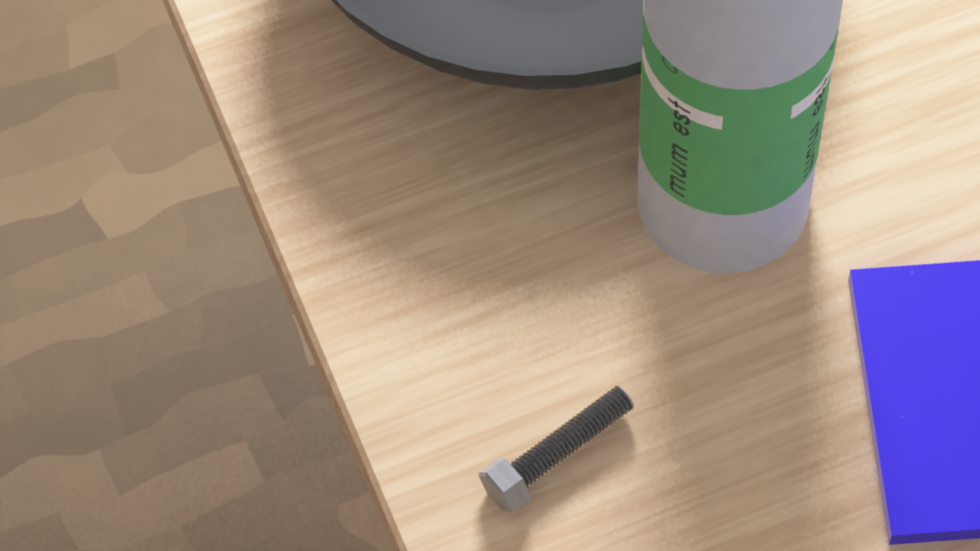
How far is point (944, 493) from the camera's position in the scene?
2.460 feet

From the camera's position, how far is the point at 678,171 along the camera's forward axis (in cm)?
75.3

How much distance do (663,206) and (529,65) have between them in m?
0.08

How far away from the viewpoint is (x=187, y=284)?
1.84 metres

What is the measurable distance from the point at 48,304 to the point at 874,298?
1.15 metres

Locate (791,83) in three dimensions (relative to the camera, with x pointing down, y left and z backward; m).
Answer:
(-0.058, -0.091, -0.702)

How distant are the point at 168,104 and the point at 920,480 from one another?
4.109 feet

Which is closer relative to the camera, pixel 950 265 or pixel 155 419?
pixel 950 265

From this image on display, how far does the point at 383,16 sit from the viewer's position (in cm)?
83.2

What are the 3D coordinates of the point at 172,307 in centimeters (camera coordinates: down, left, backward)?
(2.5, 24.9, -182.9)

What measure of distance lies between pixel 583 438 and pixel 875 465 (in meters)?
0.10

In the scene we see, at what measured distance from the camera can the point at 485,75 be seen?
78.7cm

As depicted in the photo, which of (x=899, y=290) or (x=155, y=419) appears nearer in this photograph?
(x=899, y=290)

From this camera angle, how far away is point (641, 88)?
2.453ft

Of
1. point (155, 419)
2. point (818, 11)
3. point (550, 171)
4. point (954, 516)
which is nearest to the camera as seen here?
point (818, 11)

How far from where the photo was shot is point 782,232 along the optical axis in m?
0.79

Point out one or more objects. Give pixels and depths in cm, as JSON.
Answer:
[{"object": "bolt", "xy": [551, 450], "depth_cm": 75.8}]

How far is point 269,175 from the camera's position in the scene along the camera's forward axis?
82.6 cm
